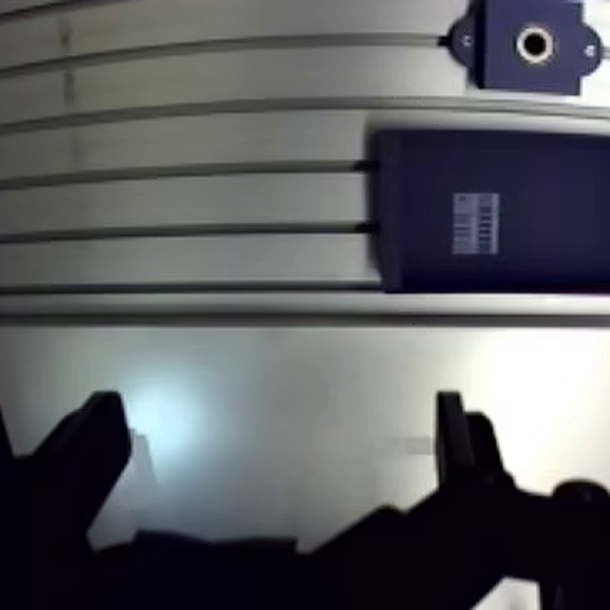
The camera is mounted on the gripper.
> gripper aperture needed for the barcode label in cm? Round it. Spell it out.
Four centimetres.
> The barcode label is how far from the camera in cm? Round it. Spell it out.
Fifty centimetres.
